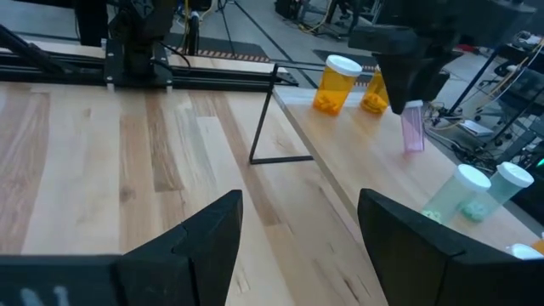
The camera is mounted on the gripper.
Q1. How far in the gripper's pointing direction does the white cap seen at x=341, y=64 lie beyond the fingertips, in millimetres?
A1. Roughly 259 millimetres

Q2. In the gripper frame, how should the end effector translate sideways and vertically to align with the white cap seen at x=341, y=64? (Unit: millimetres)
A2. 69 millimetres right, 41 millimetres up

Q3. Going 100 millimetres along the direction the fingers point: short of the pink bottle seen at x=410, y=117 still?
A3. Yes

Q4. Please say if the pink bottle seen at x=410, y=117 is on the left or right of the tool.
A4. Right

